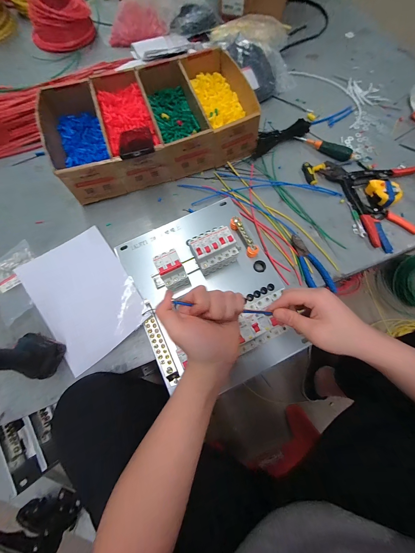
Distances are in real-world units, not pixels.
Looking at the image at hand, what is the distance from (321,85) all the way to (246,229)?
2.123 feet

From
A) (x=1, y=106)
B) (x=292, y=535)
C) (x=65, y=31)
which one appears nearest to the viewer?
(x=292, y=535)

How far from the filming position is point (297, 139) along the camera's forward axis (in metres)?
0.66

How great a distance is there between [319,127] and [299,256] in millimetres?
472

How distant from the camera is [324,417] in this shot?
76.8 cm

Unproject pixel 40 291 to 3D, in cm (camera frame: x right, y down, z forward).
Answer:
(-37.3, 3.4, 48.9)

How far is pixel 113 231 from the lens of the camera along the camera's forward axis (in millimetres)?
570

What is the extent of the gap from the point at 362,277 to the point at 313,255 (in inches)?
24.09

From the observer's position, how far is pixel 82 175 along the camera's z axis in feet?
1.70

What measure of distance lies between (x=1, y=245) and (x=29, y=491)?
31.41 inches

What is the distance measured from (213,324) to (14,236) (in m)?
0.64

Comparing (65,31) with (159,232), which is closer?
(159,232)

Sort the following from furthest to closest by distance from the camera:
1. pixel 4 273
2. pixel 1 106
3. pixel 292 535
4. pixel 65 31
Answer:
pixel 65 31, pixel 1 106, pixel 4 273, pixel 292 535

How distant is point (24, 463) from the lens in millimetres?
517

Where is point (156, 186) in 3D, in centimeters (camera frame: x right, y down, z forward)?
(-14.4, -25.6, 62.1)

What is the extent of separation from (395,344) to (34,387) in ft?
2.08

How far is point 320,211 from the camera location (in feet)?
1.92

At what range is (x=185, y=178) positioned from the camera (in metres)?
0.63

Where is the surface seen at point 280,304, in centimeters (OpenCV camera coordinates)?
(11.1, 4.2, 33.2)

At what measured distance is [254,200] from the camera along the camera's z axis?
23.35 inches

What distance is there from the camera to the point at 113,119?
23.18 inches

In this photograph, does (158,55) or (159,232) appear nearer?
(159,232)
